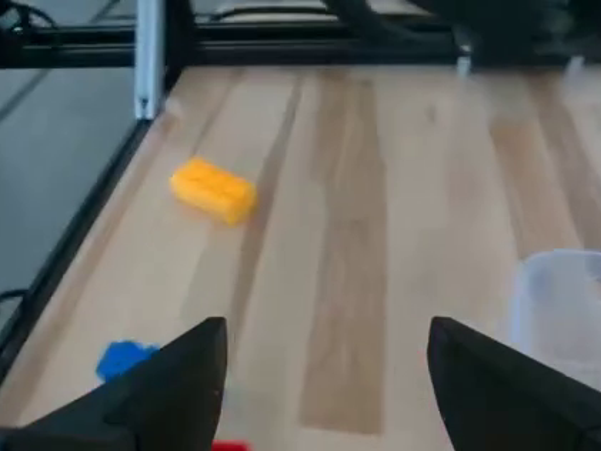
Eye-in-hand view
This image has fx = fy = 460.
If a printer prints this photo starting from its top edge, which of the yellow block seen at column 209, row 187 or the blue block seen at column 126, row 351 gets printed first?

the yellow block

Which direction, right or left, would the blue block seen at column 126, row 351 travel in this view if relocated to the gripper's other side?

right

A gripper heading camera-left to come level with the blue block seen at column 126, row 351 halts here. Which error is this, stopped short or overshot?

stopped short

